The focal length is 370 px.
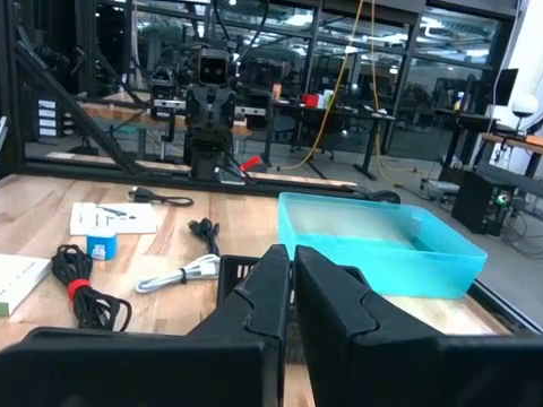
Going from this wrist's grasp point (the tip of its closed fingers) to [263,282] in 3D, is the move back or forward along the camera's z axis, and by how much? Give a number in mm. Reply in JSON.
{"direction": "back", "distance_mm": 28}

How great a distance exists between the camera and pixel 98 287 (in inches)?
15.70

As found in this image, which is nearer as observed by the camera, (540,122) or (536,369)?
(536,369)

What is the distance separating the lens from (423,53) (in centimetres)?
473.0

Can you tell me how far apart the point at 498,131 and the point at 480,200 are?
838 mm

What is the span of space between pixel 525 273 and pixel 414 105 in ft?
9.755

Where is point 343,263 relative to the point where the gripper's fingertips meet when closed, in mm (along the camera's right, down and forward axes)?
(77, 54, 338)

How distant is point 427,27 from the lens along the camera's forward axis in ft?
15.307

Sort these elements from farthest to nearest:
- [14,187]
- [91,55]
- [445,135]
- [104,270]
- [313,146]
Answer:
[445,135]
[313,146]
[91,55]
[14,187]
[104,270]

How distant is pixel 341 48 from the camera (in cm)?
448.3

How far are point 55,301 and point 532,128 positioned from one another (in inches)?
159.58

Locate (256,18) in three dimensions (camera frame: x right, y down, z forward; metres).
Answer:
(-0.182, -2.179, 4.361)

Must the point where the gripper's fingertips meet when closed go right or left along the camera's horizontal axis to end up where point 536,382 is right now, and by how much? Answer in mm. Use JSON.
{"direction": "right", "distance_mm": 18}

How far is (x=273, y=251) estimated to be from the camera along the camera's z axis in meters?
0.102

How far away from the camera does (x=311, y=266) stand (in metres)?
0.091

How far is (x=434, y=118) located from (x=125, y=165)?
16.321ft

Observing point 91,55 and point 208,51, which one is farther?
point 91,55

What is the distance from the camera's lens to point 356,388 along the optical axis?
5.9 cm

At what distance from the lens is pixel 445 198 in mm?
3701

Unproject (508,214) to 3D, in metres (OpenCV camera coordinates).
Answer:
(2.007, 0.091, 3.173)

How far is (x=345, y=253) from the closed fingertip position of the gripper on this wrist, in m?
0.344

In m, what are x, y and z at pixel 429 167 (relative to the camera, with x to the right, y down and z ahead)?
(2.065, -0.468, 4.910)

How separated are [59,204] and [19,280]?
0.249 meters

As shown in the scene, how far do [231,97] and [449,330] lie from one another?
43.1 centimetres

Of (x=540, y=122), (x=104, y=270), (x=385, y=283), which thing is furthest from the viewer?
(x=540, y=122)

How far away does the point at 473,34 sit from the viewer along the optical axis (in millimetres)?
4728

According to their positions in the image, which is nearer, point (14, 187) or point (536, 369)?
point (536, 369)
